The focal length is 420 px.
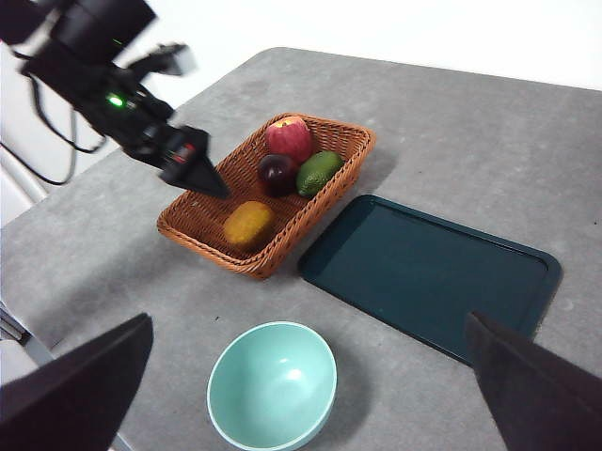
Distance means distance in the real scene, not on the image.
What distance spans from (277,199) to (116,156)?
394 millimetres

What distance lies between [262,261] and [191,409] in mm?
169

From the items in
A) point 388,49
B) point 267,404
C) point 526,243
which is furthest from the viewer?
point 388,49

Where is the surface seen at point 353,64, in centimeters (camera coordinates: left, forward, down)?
(-9.4, 89.6, -33.8)

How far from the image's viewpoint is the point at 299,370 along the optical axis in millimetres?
434

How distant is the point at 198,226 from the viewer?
60.3cm

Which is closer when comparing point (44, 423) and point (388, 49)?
point (44, 423)

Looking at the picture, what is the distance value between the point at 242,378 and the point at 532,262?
1.105 ft

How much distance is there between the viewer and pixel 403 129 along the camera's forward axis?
0.701m

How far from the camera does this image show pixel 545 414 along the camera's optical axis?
0.087 metres

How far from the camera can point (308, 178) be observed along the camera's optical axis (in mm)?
573

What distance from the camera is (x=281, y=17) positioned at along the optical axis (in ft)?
3.176

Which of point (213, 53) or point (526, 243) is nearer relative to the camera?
point (526, 243)

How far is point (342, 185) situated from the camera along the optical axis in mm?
581

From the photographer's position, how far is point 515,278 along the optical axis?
46.2 cm

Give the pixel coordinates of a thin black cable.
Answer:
(57,135)

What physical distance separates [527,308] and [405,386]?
0.150 m

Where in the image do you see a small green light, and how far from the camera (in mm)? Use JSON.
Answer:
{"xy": [116, 100], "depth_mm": 398}

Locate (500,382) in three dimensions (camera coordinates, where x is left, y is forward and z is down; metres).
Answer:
(-0.046, 0.103, 0.038)
